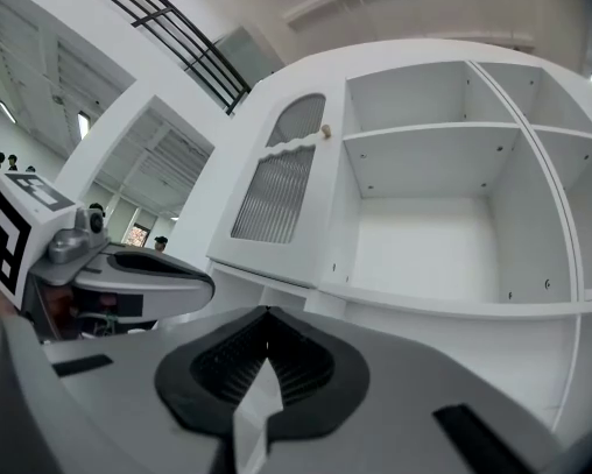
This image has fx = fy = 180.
How far from the camera would you say the point at (232, 108) is? Answer in m. Tell me briefly.
1.795 m from the camera.

Less than 0.3 m between the lens and the point at (218, 252)? (Y/N)
N

What's the distance from my viewpoint to the point at (202, 247)? Answer in m. Tell me briefly.
About 0.900 m from the camera.

Find the depth of the point at (183, 242). Answer in m. Answer in a sentence.
The camera is 1.052 m from the point at (183, 242).

